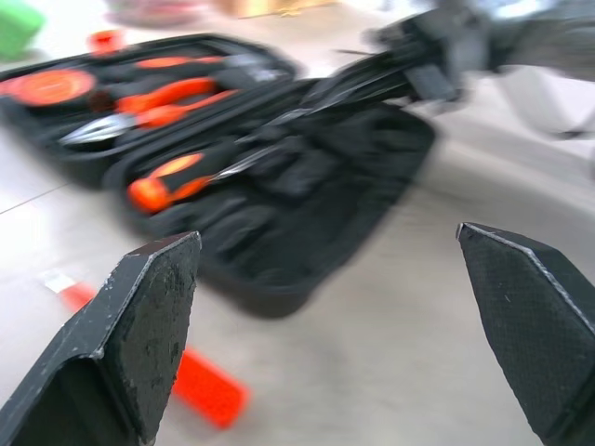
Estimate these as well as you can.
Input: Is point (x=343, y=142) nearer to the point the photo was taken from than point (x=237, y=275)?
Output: No.
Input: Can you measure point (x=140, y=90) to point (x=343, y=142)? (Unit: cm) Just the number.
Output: 16.5
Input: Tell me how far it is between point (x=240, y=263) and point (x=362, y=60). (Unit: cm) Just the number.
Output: 17.5
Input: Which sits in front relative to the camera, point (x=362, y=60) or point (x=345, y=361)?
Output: point (x=345, y=361)
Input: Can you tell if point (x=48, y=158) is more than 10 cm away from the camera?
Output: Yes.
